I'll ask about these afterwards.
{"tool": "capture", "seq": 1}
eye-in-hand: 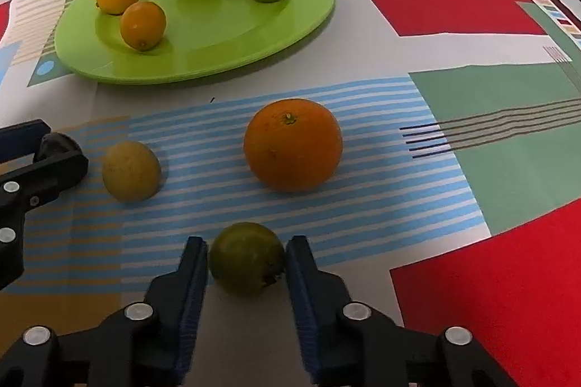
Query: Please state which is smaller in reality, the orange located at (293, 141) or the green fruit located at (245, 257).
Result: green fruit
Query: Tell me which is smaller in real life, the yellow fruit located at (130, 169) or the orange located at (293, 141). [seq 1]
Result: yellow fruit
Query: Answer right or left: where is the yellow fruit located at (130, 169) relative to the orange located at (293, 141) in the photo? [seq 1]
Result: left
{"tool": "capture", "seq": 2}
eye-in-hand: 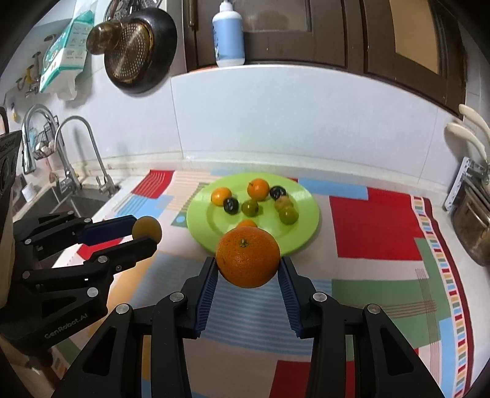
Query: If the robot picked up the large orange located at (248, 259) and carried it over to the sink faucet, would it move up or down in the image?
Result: up
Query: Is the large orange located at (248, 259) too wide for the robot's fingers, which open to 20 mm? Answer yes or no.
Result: yes
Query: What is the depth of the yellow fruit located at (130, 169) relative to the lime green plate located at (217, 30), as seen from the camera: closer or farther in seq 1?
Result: closer
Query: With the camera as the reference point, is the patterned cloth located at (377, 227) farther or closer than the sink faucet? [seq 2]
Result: closer
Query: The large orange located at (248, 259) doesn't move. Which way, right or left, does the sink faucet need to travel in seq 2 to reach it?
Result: right
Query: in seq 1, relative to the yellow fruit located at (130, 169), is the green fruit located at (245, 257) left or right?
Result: right
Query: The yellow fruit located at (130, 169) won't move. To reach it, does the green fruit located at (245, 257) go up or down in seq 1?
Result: up
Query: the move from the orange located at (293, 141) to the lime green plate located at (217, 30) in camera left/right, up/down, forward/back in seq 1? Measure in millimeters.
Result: 37 left, 80 up, 94 forward
